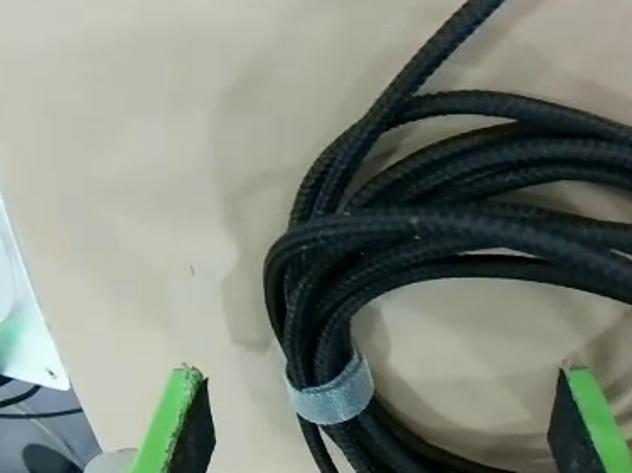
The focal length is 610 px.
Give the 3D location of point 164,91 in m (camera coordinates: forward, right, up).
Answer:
(0.130, -0.034, 0.032)

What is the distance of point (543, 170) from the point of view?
104 mm

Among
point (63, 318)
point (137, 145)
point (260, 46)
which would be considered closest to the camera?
point (260, 46)

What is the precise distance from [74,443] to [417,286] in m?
2.053

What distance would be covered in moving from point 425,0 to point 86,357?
146 mm

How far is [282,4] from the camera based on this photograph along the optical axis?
0.372 feet

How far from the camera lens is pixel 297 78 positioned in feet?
0.395

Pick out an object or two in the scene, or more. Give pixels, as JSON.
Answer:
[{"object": "large cable coil", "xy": [523, 226]}]

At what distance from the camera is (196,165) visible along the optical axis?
13.7 cm

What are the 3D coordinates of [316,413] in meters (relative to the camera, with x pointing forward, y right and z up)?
(0.138, 0.000, -0.041)

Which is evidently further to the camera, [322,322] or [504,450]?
[504,450]

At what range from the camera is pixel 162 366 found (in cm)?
17.4

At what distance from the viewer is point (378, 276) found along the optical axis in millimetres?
117

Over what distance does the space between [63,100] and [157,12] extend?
0.119ft

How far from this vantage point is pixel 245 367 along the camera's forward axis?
16.5 centimetres

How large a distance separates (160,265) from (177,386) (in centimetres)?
3.8

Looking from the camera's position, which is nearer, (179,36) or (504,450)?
(179,36)

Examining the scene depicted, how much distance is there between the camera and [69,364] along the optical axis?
0.616ft
